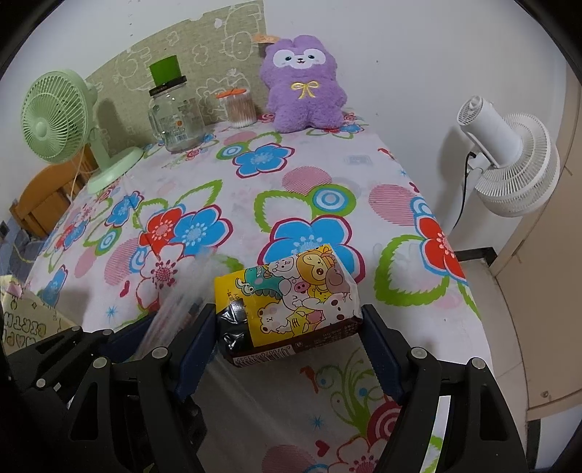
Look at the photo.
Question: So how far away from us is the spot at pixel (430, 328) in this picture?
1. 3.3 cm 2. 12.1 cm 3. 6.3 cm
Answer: 2. 12.1 cm

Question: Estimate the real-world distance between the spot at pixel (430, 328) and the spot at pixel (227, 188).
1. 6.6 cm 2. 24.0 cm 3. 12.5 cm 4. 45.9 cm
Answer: 2. 24.0 cm

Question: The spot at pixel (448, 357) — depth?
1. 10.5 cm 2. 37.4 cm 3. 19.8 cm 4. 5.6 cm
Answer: 1. 10.5 cm

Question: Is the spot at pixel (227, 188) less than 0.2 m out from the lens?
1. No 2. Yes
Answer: 1. No

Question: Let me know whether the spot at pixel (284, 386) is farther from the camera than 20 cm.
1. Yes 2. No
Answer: 2. No

